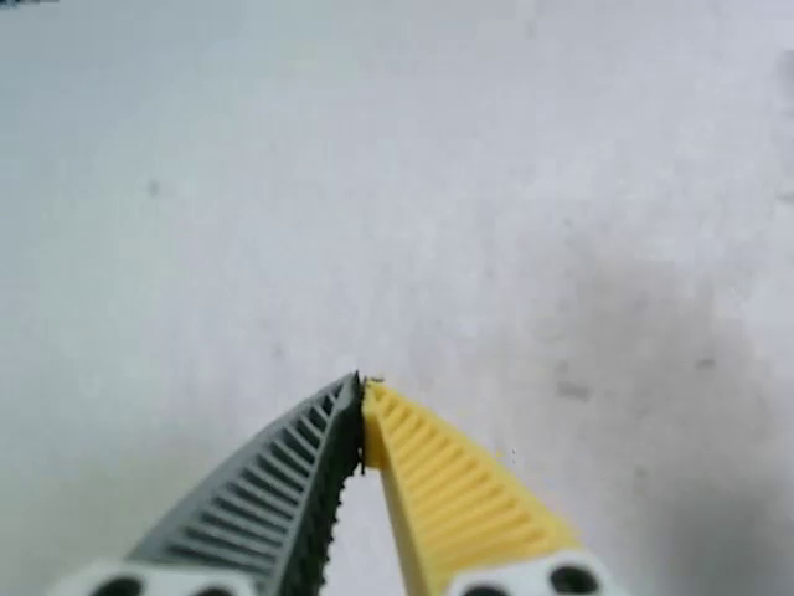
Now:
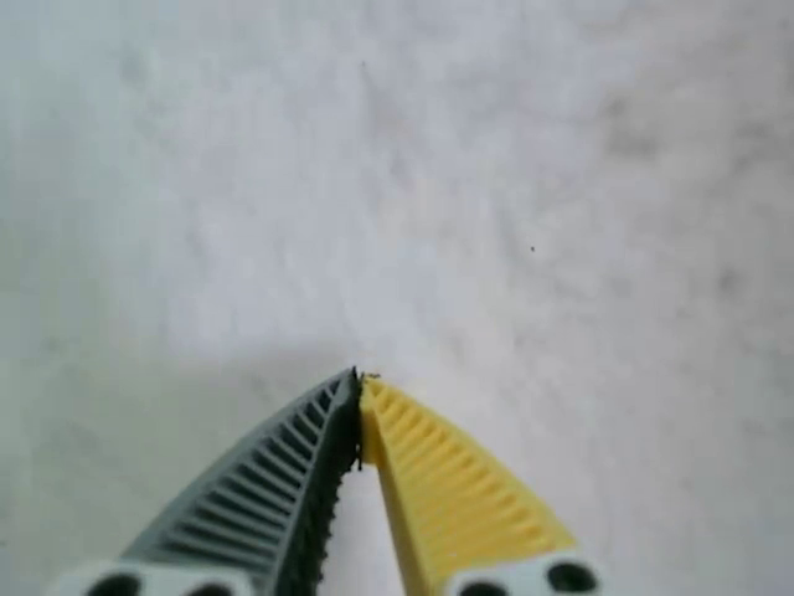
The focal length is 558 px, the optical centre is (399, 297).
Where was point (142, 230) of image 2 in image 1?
hidden
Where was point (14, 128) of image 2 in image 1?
[190, 378]
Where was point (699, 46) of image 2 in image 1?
[604, 338]
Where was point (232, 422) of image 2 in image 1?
hidden
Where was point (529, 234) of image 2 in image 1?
[507, 450]
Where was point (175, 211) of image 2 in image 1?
hidden
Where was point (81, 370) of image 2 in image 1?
hidden
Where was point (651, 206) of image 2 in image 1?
[584, 434]
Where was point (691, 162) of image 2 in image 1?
[606, 407]
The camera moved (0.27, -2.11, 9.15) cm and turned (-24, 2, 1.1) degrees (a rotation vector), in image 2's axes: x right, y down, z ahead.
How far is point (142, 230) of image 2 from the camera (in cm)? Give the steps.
Same point in image 1: hidden, so can't triangulate
Depth by eye ≈ 15.1 cm
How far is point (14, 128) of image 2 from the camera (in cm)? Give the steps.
Same point in image 1: (190, 378)
Lens distortion: small
With the camera's turn undone = (190, 378) rotated by (24, -2, -1.1) degrees = (161, 144)
Shift in x = 161 − 14 = 147 px
Pixels from centre = 161 − 399 = -238 px
Depth = (focal length × move right − pixels from centre × move ahead) / shift = (558 × 0.27 − (-238) × 9.15) / 147 = (150.66 − (-2177.7)) / 147 = 2328.36 / 147 = 15.8 cm
